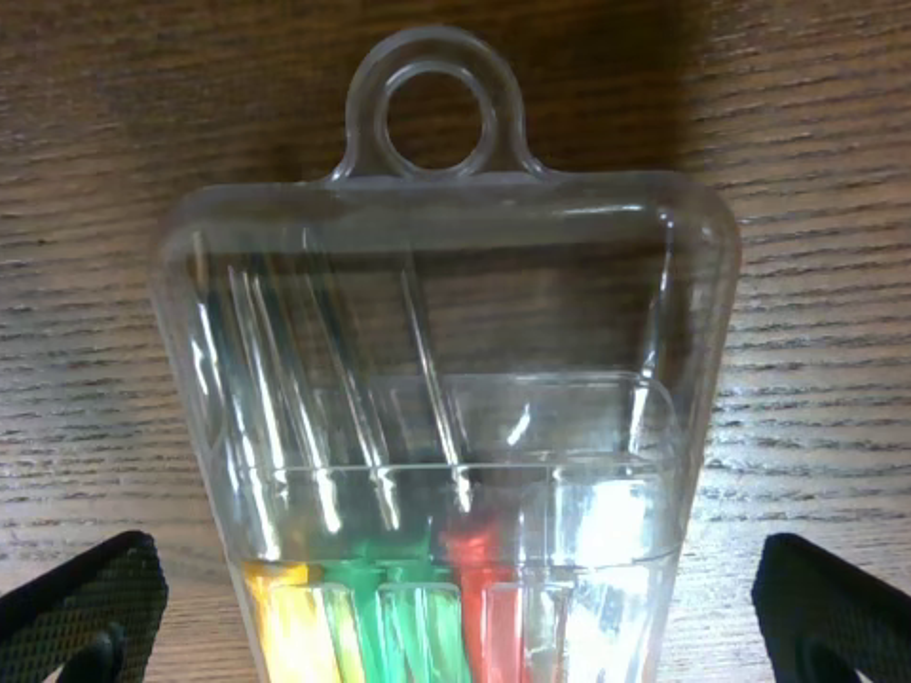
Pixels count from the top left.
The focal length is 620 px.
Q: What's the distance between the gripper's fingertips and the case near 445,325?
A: 37mm
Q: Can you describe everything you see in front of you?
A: A clear plastic case with a round hanging loop at the top lies on a dark, grained wooden surface. Inside its lower part are yellow, green and red pieces, with thin clear ridges running above them. Two black gripper fingers show at the lower left and right edges.
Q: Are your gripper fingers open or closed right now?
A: They are open, with one on each side of the view.
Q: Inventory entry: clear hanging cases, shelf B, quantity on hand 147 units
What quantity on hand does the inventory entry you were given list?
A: The entry lists 147 units on hand.
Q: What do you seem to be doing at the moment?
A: I seem to be lining up to pick up a clear plastic case from a wooden surface.
